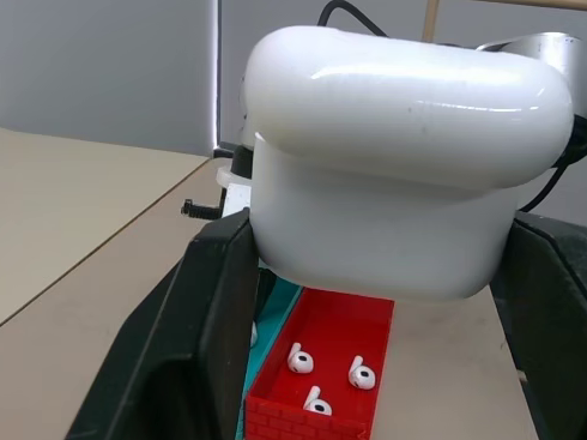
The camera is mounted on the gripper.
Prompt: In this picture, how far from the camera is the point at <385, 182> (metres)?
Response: 0.083 m

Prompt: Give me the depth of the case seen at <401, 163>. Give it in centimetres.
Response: 7.4 cm

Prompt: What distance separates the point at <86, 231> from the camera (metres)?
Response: 0.491 m

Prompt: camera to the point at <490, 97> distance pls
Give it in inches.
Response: 2.7 in

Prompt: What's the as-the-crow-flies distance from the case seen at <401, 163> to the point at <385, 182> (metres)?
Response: 0.009 m

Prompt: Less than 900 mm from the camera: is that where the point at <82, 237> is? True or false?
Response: true

